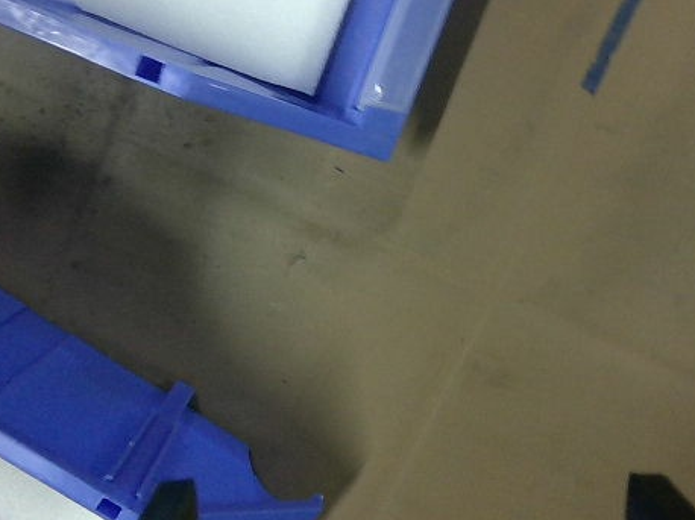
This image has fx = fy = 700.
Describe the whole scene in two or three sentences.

A brown, cardboard-like surface fills most of the view, with a darker, shadowed area on the left. Blue plastic parts come in from the top left and bottom left, the upper one holding something white, and a small strip of blue tape is at the top right. Two dark tips, likely the gripper's, poke in along the bottom edge.

At what distance from the camera does the point @ (384,106) appear (m)? A rough figure will do. Tell me briefly.

Estimated at 0.36 m.

Estimate how far from the lens the surface at (625,232) is. [m] A rough figure will do. Answer in a sentence.

The surface at (625,232) sits about 0.43 m away.

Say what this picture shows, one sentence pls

A wrist-camera view of a mostly bare brown surface with two blue plastic pieces on the left side and dark gripper tips at the bottom edge.

Estimate how far the surface at (59,73) lies from the point @ (384,106) in the physical scene. [m] A rough figure will do. Answer in a sentence.

The distance is about 0.20 m.

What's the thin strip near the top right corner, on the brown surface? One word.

Tape

